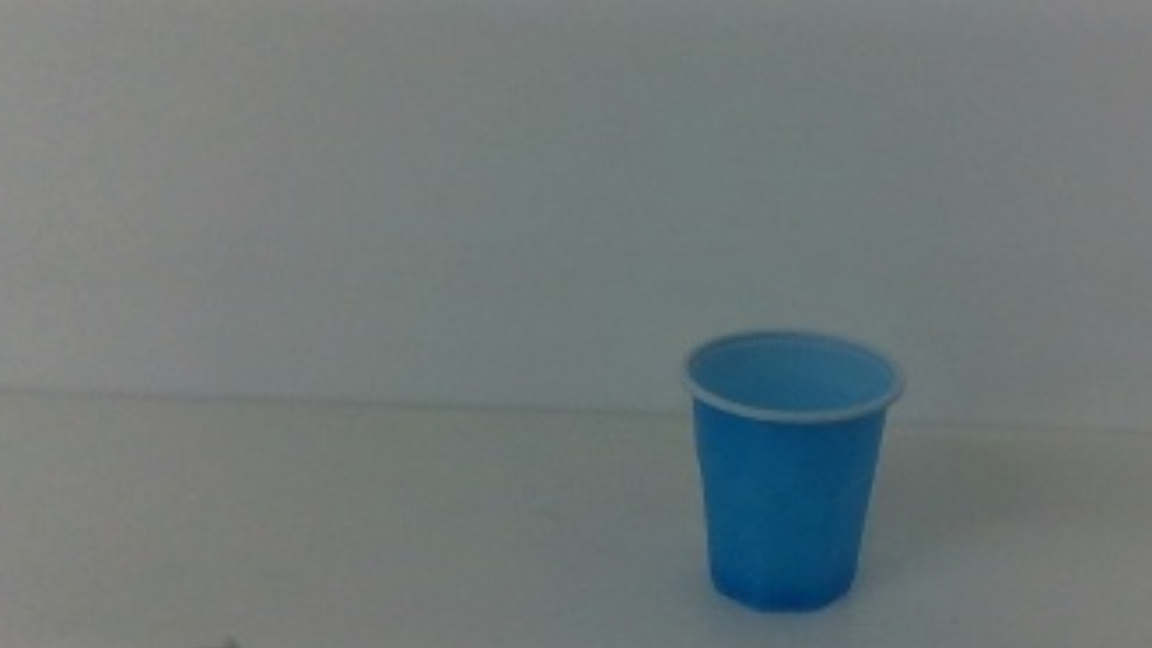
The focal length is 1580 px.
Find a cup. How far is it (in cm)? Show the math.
Pixel: (793, 390)
Endpoints: (794, 331), (794, 611)
Span in the image = 611 - 331 = 280 px
Real span: about 9.4 cm
Distance = focal length * real span / span in the image = 1580 * 9.4 / 280 = 53.0 cm
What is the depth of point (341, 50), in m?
0.61
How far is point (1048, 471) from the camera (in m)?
0.63
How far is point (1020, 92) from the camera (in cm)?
61.2
